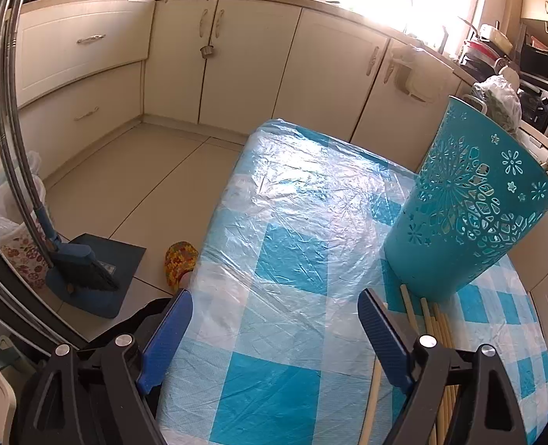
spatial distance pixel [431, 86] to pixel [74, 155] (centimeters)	147.5
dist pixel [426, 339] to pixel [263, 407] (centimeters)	9.0
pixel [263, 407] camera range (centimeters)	10.0
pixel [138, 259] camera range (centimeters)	59.3
